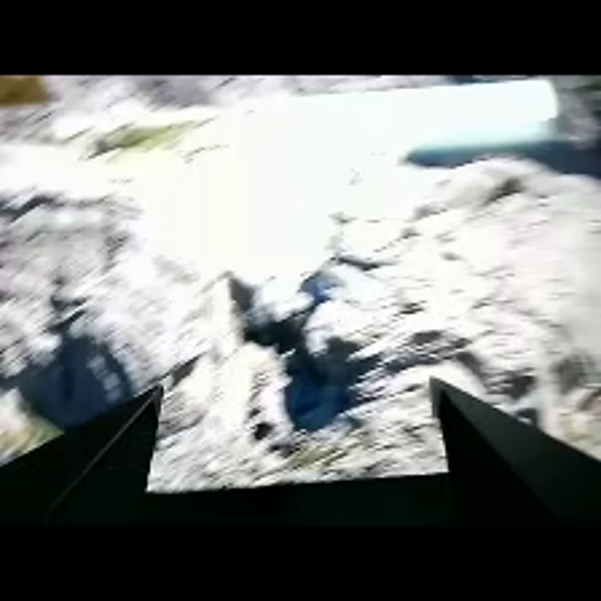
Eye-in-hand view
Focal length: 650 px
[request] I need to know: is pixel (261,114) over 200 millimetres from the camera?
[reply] Yep
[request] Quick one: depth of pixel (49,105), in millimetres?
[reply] Roughly 453 millimetres
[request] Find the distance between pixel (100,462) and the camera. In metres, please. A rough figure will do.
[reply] Roughly 0.11 metres
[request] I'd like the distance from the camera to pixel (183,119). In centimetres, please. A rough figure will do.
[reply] Roughly 46 centimetres
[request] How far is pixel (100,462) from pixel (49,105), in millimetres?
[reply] Roughly 402 millimetres
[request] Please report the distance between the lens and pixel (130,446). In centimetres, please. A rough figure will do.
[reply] Roughly 13 centimetres
